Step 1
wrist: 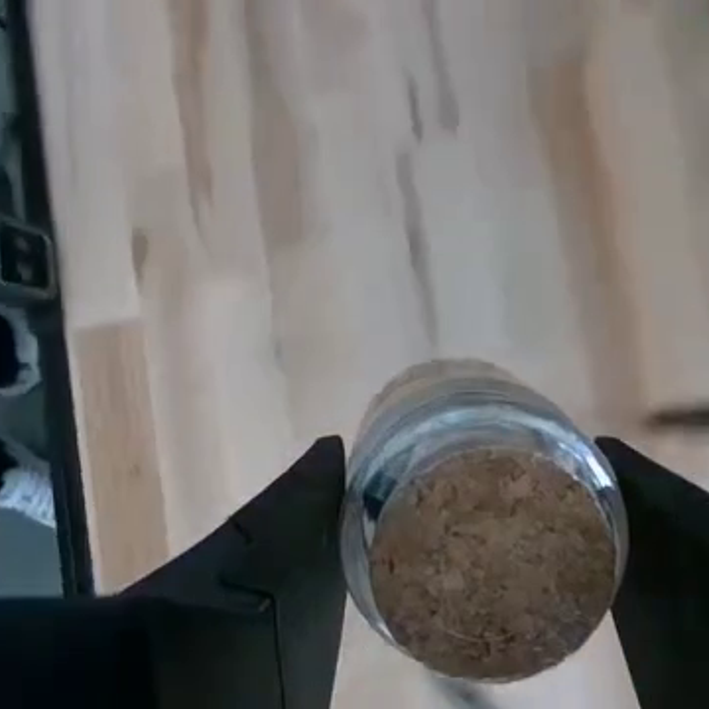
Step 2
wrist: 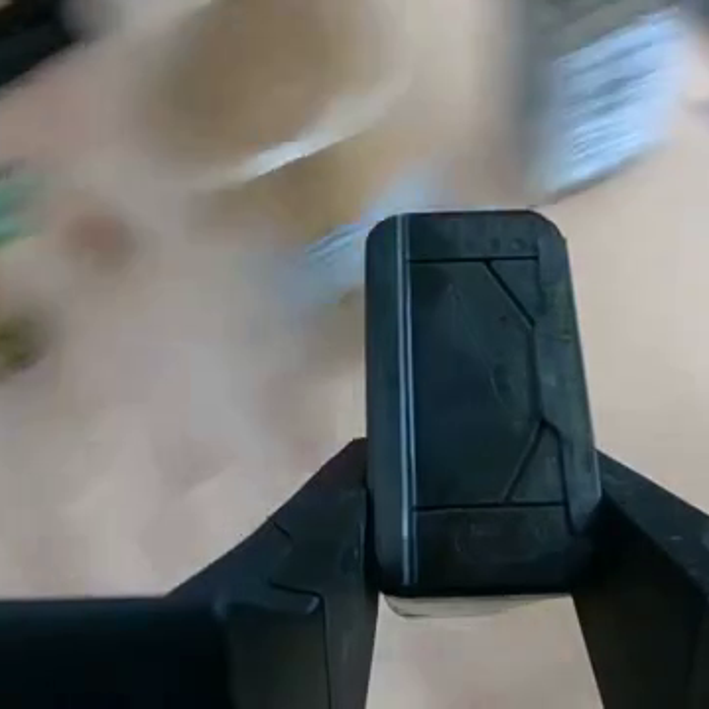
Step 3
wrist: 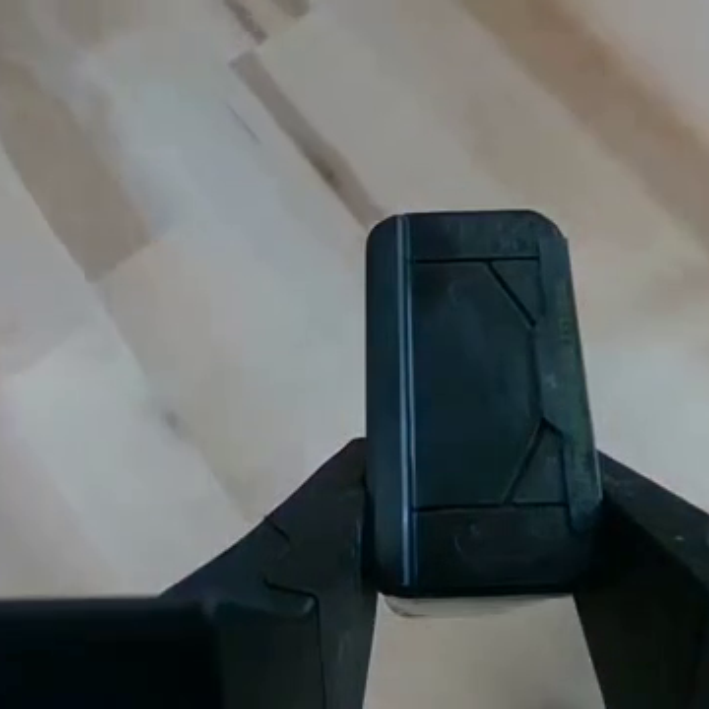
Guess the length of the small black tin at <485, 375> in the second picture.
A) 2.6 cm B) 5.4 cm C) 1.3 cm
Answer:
B
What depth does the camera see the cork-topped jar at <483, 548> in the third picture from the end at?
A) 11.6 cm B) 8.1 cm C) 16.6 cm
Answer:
B
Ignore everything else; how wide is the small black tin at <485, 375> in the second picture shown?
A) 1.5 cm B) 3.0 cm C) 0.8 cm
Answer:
B
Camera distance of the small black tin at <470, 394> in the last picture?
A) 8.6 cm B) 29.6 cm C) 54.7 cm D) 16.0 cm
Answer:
A
